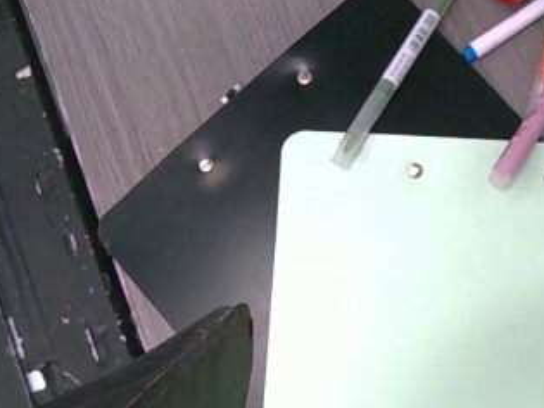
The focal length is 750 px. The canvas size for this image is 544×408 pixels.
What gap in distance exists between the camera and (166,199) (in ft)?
1.421

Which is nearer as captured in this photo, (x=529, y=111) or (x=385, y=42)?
(x=529, y=111)

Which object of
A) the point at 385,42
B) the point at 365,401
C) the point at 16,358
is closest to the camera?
the point at 365,401

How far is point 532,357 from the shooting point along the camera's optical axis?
14.46 inches

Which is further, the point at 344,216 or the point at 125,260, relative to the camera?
the point at 125,260

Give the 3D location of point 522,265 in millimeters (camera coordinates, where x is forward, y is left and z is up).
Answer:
(374, -130, -32)

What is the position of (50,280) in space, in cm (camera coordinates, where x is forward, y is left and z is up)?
(45.1, 12.1, -4.4)

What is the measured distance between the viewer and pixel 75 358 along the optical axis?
43.9 cm

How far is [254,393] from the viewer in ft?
1.333

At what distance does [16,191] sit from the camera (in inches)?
18.36

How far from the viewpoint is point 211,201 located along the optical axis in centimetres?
42.6

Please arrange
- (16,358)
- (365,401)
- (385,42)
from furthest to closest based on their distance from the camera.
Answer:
(16,358), (385,42), (365,401)

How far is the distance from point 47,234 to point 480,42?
267 millimetres

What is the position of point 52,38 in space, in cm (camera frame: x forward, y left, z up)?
(47.9, 12.5, 9.6)

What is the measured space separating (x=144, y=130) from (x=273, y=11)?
101 mm

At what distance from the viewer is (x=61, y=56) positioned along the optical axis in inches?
18.73

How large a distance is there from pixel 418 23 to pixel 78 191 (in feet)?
0.711

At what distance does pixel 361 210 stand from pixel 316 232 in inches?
1.06

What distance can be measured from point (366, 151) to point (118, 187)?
14.6 cm

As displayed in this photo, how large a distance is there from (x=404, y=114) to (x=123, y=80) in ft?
0.549

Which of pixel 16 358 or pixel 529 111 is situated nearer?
pixel 529 111

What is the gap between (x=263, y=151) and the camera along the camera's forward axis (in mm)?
423

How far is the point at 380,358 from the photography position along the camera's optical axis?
15.25 inches
